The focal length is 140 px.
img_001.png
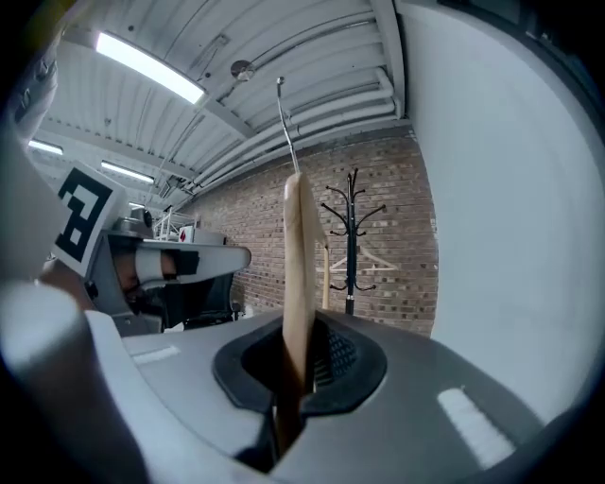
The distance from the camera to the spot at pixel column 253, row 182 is 1.98 meters.
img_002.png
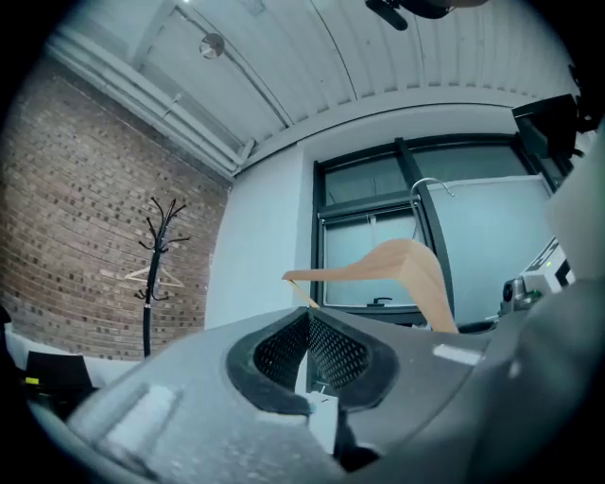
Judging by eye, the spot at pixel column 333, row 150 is 1.33 meters from the camera.
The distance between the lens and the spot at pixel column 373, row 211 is 1.02 meters.
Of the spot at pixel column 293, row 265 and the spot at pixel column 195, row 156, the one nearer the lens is the spot at pixel column 293, row 265.
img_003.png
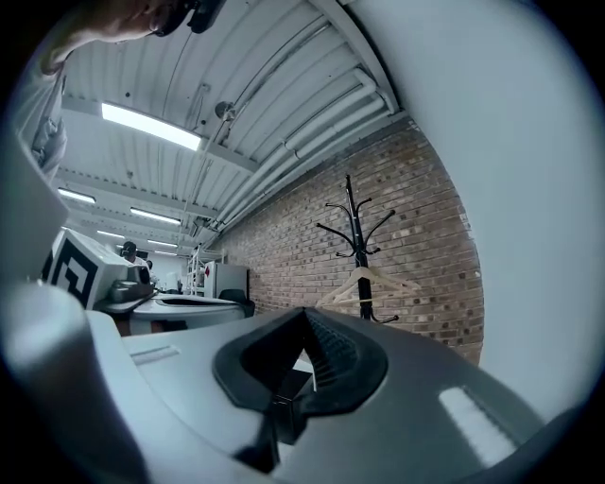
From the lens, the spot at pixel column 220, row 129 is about 1.28 meters away.
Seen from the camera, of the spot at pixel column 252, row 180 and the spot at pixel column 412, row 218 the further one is the spot at pixel column 252, row 180.
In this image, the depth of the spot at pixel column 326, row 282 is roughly 1.22 meters.
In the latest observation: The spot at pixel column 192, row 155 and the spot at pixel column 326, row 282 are 2.38 meters apart.
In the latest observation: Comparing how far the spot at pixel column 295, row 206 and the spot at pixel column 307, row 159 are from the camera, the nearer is the spot at pixel column 307, row 159.
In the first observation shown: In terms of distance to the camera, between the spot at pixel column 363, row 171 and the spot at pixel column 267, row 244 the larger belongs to the spot at pixel column 267, row 244.
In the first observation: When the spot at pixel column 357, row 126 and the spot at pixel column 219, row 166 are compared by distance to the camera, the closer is the spot at pixel column 357, row 126.
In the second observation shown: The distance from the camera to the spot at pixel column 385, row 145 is 1.15 meters.
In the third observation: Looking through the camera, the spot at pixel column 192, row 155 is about 1.55 meters away.
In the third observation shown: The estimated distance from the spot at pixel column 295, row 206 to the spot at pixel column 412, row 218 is 1.23 meters.
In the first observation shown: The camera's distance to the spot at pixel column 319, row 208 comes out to 1.39 meters.
